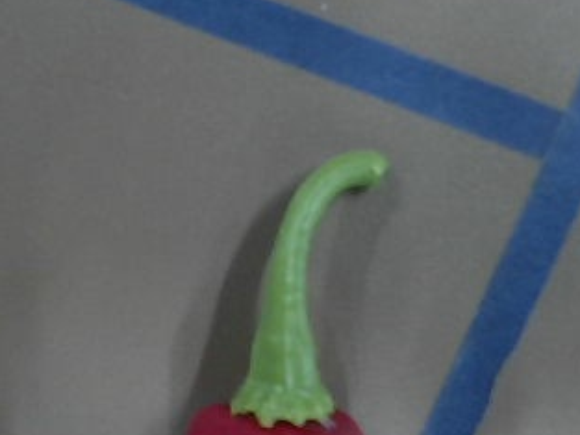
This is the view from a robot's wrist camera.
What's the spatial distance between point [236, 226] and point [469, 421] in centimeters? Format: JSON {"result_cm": 6.0}
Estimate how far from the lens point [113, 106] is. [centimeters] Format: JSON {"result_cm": 16.6}
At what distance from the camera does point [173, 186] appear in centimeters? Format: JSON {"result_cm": 16.8}
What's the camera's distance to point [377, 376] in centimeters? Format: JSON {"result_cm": 17.3}
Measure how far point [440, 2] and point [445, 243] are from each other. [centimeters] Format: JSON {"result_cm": 4.5}
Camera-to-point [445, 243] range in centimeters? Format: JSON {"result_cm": 17.0}
